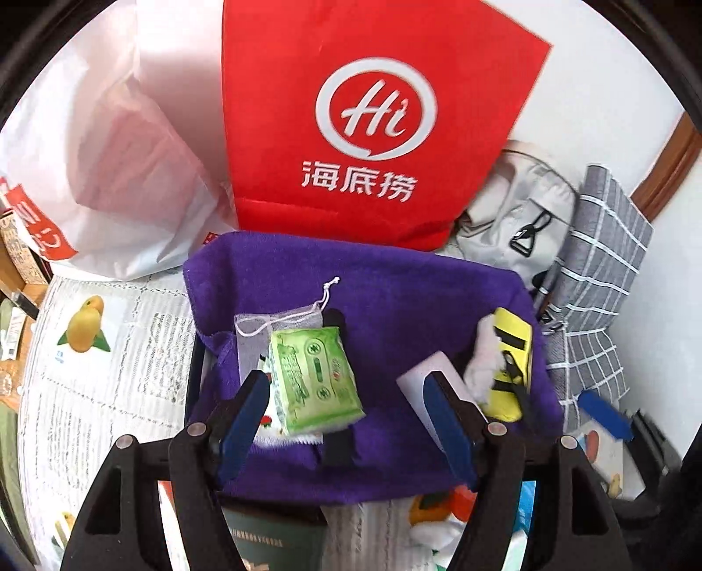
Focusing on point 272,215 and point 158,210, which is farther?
point 272,215

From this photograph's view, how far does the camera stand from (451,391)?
94 mm

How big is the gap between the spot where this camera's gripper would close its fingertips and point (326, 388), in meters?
0.048

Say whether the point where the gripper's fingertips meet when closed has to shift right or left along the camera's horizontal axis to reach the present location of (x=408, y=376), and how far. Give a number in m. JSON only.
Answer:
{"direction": "right", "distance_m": 0.048}

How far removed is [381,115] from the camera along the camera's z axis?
0.155m

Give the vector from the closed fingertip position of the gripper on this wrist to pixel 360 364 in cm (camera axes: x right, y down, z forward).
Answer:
(1.2, 1.6, 9.6)

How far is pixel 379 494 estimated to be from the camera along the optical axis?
0.150 m

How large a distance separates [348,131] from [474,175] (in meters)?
0.116

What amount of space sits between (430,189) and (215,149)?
0.238 metres

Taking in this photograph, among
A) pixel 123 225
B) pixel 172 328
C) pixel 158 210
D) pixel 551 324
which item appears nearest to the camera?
pixel 123 225

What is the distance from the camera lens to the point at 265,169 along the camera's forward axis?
19.8cm

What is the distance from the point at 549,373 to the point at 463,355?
0.117 m

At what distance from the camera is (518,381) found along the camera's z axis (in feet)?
0.713

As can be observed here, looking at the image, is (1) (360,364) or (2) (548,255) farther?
(2) (548,255)

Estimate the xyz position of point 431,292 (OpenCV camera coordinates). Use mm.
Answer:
(89, -14, 275)

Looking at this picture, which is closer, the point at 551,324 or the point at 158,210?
the point at 158,210

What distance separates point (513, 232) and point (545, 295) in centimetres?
8.6

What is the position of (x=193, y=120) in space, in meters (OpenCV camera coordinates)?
(-0.173, -0.208, 0.214)

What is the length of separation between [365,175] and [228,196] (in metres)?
0.149

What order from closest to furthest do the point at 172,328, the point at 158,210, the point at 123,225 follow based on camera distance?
the point at 123,225
the point at 158,210
the point at 172,328

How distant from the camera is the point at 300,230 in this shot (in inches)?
10.21

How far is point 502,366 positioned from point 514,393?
3.0 centimetres

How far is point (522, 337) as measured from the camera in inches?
9.17

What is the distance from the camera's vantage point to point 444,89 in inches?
5.23

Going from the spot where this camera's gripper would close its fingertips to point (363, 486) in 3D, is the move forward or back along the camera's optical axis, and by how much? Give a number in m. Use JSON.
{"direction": "forward", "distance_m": 0.026}

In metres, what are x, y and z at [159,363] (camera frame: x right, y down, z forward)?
(-0.163, 0.051, 0.190)

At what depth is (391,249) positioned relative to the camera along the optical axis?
0.828ft
